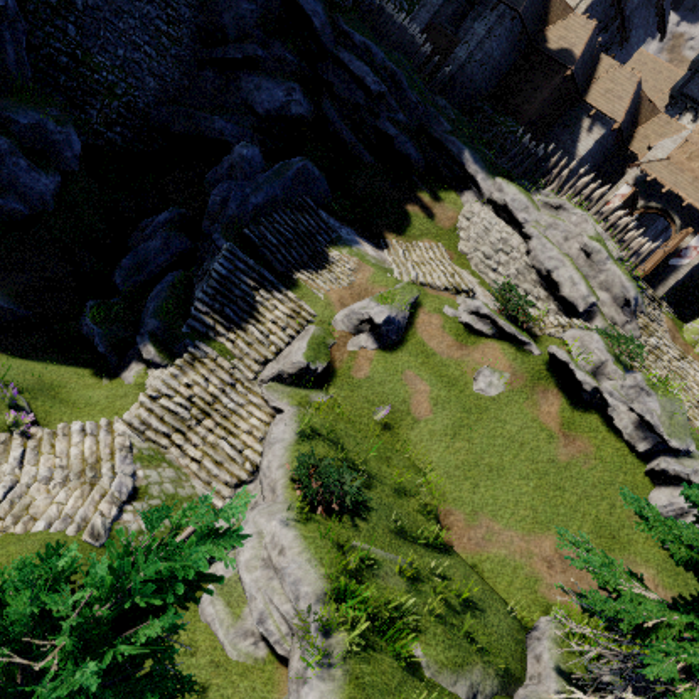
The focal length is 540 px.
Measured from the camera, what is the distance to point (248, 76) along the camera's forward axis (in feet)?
80.9

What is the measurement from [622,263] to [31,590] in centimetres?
2610

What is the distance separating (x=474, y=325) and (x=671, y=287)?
1656cm

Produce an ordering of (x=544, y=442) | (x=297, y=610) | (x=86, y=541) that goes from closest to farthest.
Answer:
(x=297, y=610) → (x=86, y=541) → (x=544, y=442)

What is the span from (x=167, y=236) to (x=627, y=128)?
28.7 metres

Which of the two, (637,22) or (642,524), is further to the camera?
(637,22)

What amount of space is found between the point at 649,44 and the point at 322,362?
86.4 meters

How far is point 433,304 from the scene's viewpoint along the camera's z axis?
834 inches

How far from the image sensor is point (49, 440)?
1314cm

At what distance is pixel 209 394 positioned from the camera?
1600cm

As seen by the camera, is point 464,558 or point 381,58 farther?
point 381,58

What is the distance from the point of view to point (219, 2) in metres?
23.3

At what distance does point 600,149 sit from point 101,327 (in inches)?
1222

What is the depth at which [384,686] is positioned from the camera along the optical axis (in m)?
8.37

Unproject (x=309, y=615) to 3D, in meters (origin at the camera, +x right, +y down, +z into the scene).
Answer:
(-0.71, 4.64, 9.05)

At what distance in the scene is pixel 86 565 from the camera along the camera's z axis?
32.8 ft

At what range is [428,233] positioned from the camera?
27.3 meters

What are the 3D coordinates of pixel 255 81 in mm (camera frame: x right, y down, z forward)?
(-4196, -11707, 24541)

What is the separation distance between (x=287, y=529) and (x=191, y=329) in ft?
27.4

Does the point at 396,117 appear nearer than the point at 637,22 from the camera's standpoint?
Yes

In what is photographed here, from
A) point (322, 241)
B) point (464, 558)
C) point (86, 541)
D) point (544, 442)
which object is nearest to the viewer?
point (86, 541)

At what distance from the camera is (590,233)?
83.9 feet

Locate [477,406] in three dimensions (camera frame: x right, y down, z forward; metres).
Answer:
(4.31, 1.99, 18.25)
